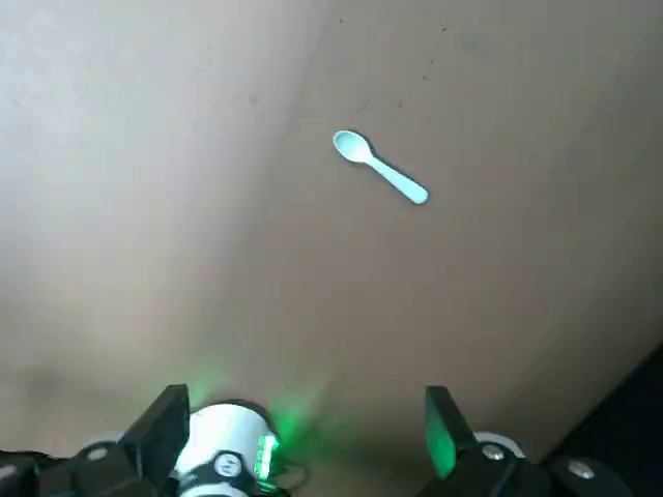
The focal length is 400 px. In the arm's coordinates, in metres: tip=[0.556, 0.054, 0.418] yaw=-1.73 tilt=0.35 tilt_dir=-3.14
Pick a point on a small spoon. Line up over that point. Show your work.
Small spoon: pixel (378, 165)
Where the gripper would land: (307, 152)
Gap right in the picture ≈ 0.092 m
Gap up in the picture ≈ -0.019 m
Picture right, in the arm's axes = (cos(yaw), sin(yaw)) = (cos(-1.73), sin(-1.73)) = (-0.159, -0.987)
Picture up, in the arm's axes = (-sin(yaw), cos(yaw)) = (0.987, -0.159)
Move = gap right × picture right + gap up × picture up = 0.092 × (-0.159, -0.987) + (-0.019) × (0.987, -0.159) = (-0.033, -0.088) m
New position = tip + move = (0.556, 0.054) + (-0.033, -0.088) = (0.523, -0.034) m
Length of the move = √((-0.033)² + (-0.088)²) = 0.094 m
Lined up before moving (within 0.02 m)? 0.094 ≥ 0.02, so no
